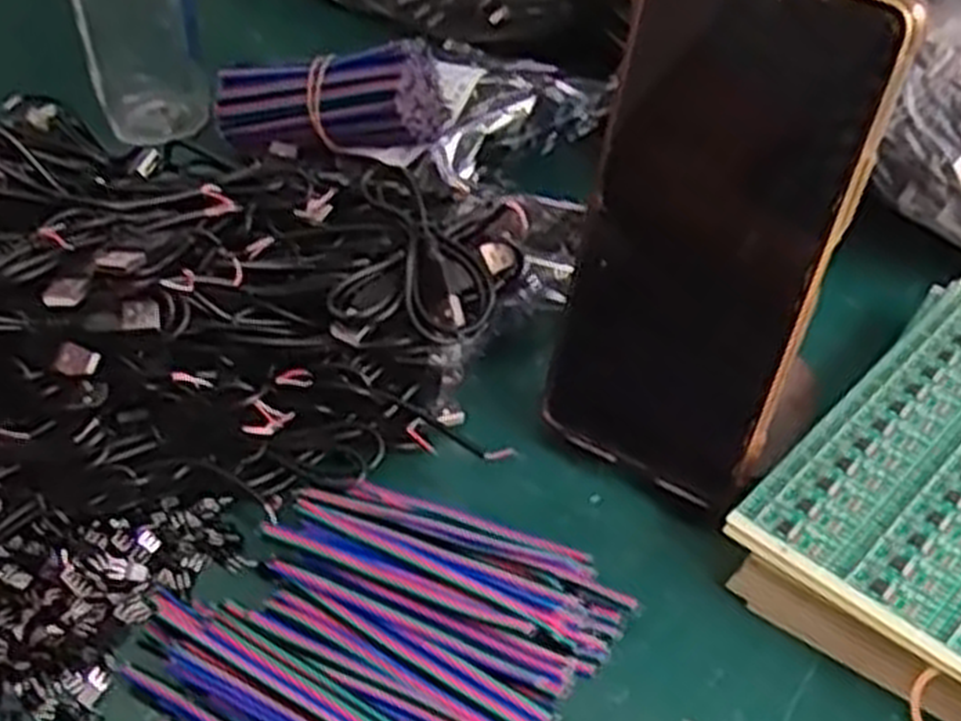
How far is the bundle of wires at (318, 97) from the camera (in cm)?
48.9
